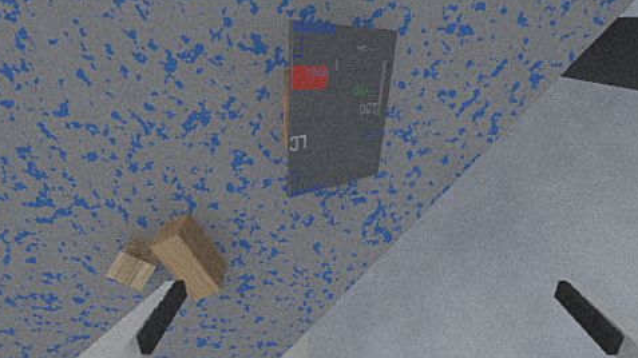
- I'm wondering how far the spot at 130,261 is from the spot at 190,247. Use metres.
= 0.065
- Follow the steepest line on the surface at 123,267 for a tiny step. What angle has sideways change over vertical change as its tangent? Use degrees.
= 90
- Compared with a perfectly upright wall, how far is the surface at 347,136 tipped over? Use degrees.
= 56
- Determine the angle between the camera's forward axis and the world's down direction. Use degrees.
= 23
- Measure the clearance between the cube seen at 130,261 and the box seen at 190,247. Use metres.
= 0.016
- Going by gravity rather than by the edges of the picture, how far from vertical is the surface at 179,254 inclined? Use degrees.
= 90
